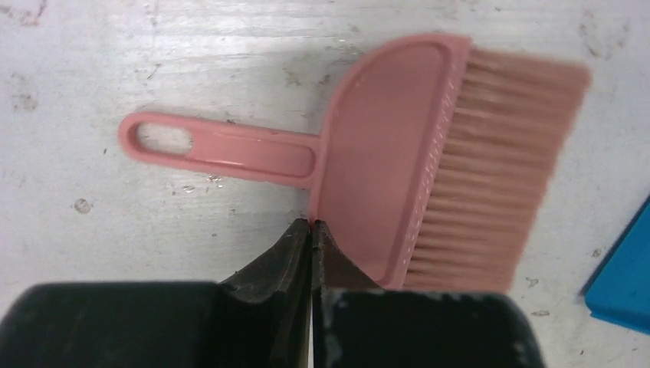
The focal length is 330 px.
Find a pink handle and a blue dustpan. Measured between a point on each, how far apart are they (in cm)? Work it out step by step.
Pink handle: pixel (238, 151), depth ≈ 14.3 cm
Blue dustpan: pixel (617, 298), depth ≈ 18.4 cm
Difference across the image ≈ 21.6 cm
Depth difference = 18.4 − 14.3 = 4.1 cm
Distance = √(difference across the image² + depth difference²) = √(21.6² + 4.1²) = 22.0 cm
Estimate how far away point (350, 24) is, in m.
0.13
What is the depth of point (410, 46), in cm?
13.5
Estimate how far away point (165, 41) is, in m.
0.13
